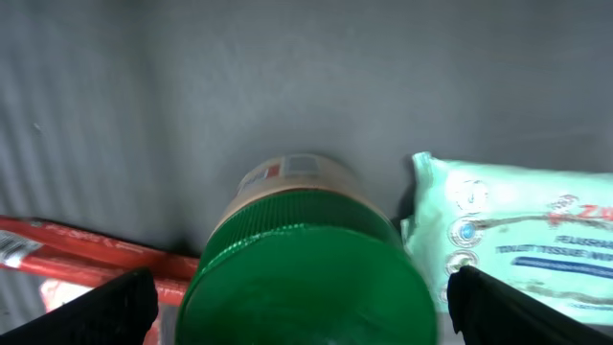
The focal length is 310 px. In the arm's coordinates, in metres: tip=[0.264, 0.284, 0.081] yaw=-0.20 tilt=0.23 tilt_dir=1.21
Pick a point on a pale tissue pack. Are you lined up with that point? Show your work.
Pale tissue pack: at (513, 220)
Where the gripper would land: (304, 283)
Gap right in the image ≈ 0.091 m
Gap up in the image ≈ 0.005 m
Image right, in the arm's axes = (cos(yaw), sin(yaw)) = (cos(-0.20), sin(-0.20)) = (0.980, -0.199)
Image up, in the arm's axes = (-sin(yaw), cos(yaw)) = (0.199, 0.980)
Move = gap right * image right + gap up * image up = 0.091 * (0.980, -0.199) + 0.005 * (0.199, 0.980) = (0.090, -0.013) m
Goal = tip + move = (0.264, 0.284) + (0.090, -0.013) = (0.354, 0.271) m
Distance to move = sqrt(0.090^2 + (-0.013)^2) = 0.091 m
Lined up (within 0.02 m)? 0.091 >= 0.02, so no
